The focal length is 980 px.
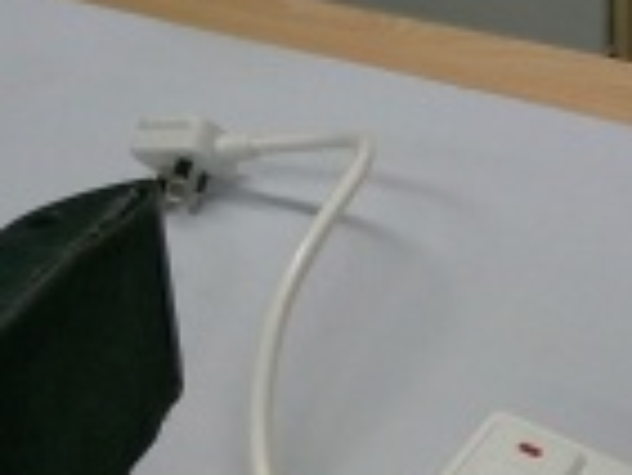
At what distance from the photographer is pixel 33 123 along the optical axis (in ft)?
1.712

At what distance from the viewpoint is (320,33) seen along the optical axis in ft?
1.971

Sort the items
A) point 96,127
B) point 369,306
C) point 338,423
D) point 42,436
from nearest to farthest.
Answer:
point 42,436, point 338,423, point 369,306, point 96,127

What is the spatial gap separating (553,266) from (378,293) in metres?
0.066

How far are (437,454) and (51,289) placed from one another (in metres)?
0.238

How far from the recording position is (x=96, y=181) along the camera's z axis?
46.4cm

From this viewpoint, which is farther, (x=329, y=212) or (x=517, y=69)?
(x=517, y=69)

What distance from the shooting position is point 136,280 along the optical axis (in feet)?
0.300

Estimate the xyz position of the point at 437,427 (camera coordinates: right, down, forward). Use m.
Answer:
(0.039, 0.059, 0.311)

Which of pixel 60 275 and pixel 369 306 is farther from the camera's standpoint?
pixel 369 306

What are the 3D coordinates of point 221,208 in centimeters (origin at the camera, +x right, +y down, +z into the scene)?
(-3.7, -1.3, 43.0)

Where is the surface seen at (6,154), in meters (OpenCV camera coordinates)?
(-0.139, -0.040, 0.497)

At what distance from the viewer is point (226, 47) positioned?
564 mm

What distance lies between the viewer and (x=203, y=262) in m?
0.403

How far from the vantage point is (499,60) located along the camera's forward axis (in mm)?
541

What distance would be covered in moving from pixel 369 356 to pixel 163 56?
281 millimetres

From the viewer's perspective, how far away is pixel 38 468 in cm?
7.9

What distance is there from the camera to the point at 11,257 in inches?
3.30

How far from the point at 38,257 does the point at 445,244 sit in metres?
0.310

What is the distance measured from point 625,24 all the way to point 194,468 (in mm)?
1382

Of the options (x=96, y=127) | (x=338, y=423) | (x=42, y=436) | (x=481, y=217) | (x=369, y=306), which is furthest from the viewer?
(x=96, y=127)

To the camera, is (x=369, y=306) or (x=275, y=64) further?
(x=275, y=64)
